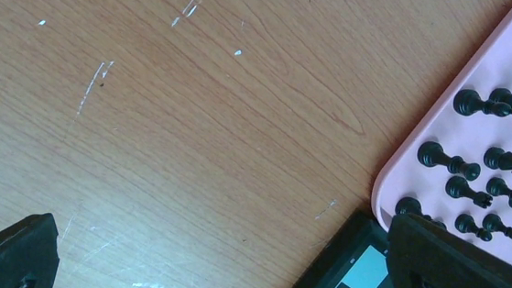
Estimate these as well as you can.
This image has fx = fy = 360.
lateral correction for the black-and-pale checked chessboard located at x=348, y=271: right
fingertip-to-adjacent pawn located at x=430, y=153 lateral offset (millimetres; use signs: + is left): -146
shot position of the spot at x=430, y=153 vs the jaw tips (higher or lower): higher
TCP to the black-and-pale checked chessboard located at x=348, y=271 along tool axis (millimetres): 106
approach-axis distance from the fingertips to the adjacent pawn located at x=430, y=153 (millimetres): 143
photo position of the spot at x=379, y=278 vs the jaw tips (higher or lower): lower
